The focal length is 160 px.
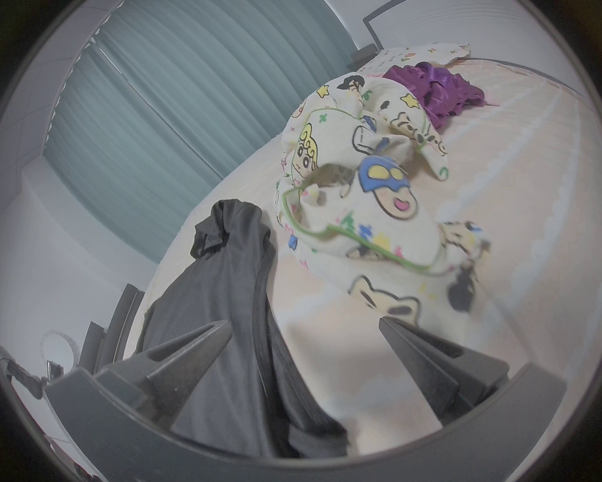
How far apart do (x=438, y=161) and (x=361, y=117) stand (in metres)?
0.083

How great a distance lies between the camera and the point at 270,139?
1.260m

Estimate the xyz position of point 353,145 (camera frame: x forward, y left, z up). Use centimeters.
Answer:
(10.2, -3.8, 6.8)

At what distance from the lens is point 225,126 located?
110.8 centimetres

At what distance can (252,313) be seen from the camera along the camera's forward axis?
5.51 inches

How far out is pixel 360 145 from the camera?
0.101 metres

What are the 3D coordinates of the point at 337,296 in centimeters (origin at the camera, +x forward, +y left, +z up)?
(11.8, -2.8, -4.1)

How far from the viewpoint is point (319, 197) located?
0.116 meters

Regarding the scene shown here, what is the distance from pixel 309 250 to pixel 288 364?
3.55 inches

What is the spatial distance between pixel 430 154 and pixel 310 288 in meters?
0.163

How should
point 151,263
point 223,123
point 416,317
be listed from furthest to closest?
point 151,263 > point 223,123 > point 416,317

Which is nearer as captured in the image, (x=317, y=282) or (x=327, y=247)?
(x=327, y=247)

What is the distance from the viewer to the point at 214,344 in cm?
7.0

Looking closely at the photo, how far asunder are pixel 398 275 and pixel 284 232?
0.148 metres

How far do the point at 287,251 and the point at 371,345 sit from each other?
0.124 meters

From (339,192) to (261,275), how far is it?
0.368 feet

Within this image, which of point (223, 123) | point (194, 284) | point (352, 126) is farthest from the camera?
point (223, 123)

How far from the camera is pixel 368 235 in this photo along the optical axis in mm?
83

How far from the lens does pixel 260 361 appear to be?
0.356ft

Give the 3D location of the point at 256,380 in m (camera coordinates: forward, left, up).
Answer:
(0.099, 0.034, -0.107)

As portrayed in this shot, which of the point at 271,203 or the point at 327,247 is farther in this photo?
the point at 271,203

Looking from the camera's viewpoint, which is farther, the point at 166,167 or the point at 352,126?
the point at 166,167

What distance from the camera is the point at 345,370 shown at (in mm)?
83
